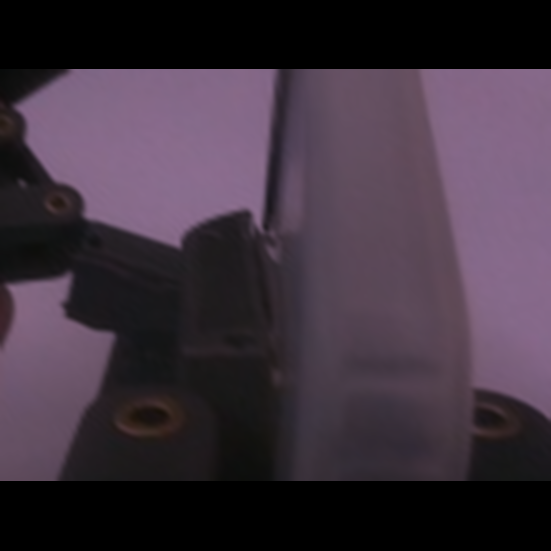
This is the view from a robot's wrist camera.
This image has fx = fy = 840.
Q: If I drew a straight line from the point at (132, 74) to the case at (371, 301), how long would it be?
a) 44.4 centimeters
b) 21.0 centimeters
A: a)
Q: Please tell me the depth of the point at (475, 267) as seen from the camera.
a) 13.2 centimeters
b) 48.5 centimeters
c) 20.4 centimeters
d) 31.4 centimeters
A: d)
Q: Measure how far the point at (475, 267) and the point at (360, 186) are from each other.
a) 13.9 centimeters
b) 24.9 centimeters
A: b)
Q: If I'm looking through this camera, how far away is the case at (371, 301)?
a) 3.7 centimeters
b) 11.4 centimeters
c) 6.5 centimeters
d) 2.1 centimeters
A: c)
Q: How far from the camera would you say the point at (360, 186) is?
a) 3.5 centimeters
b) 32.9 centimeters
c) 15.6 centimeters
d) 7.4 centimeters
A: d)
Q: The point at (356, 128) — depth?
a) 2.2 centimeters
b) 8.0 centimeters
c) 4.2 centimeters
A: b)
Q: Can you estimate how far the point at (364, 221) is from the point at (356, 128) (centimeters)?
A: 1.3 centimeters
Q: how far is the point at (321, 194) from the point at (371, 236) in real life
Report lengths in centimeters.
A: 0.7 centimeters
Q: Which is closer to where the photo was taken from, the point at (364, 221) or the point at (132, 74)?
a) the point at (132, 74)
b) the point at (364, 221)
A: b)
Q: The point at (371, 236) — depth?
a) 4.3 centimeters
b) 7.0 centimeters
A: b)
